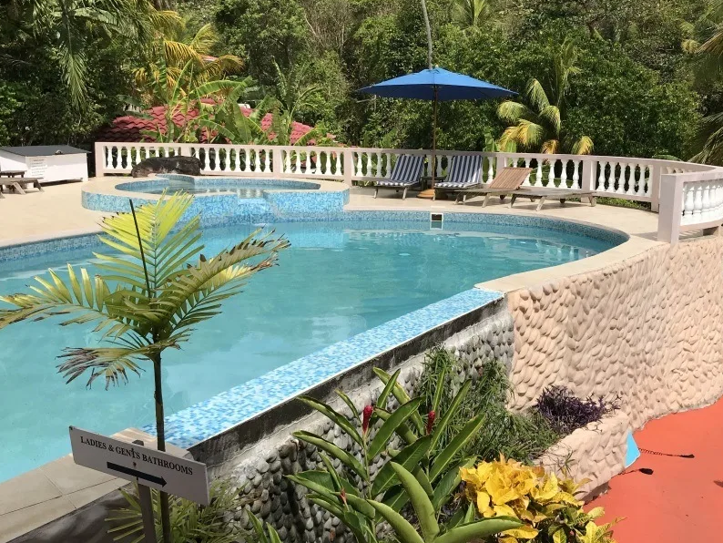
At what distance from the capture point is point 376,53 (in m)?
29.6

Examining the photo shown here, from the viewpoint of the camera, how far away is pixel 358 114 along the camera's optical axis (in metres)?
31.3

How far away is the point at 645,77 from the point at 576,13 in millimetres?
5321

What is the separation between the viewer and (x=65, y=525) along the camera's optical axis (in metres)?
3.59

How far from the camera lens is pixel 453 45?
26.0 meters

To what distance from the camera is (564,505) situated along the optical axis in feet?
13.7

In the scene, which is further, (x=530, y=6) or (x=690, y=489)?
(x=530, y=6)

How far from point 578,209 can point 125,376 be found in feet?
40.9

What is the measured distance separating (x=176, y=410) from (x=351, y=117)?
25976 millimetres

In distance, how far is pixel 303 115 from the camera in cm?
2887

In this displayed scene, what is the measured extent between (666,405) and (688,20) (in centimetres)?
2261

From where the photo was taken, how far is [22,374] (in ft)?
22.5

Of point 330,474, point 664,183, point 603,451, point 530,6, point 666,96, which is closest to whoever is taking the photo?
point 330,474

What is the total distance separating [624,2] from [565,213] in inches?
647

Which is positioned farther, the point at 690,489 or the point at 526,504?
the point at 690,489

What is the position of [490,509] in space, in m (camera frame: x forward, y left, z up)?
(3.96, -0.67, -1.24)

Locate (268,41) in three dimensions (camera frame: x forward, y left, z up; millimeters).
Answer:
(30051, 3718, 9171)

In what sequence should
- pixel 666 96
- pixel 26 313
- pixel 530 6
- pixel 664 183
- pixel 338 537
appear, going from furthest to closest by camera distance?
pixel 530 6 > pixel 666 96 > pixel 664 183 > pixel 338 537 > pixel 26 313

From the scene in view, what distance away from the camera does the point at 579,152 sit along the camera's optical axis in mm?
21390

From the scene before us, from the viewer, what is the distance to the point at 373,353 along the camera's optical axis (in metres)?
5.45

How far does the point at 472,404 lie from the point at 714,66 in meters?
13.1

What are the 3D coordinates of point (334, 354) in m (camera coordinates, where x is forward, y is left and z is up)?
(5.41, 0.19, -0.59)

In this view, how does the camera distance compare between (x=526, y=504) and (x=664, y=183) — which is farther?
(x=664, y=183)
